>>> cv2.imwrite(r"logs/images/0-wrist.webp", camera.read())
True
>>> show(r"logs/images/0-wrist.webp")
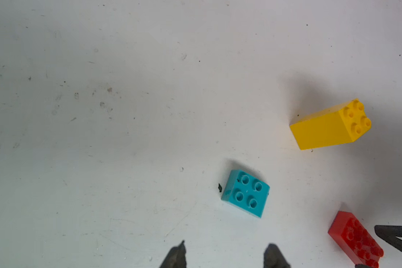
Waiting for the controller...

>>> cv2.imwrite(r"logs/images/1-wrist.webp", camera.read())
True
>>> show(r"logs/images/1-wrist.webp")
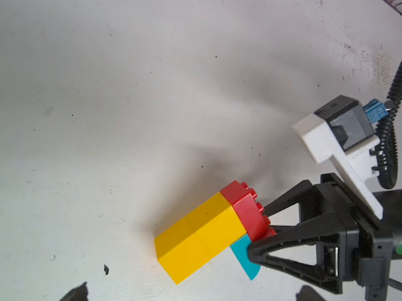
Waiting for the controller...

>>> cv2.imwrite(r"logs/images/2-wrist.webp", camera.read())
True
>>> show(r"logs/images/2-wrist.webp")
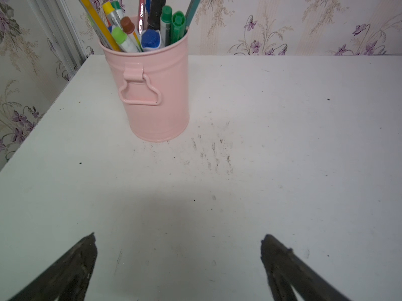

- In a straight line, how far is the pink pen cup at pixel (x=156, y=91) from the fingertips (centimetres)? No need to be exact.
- My estimate: 13 cm.
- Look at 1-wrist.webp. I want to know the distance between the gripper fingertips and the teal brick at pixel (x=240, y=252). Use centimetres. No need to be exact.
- I estimate 15 cm.
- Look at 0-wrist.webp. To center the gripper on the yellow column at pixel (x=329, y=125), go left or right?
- Right.
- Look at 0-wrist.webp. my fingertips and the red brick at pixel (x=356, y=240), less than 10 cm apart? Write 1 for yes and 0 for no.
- 0
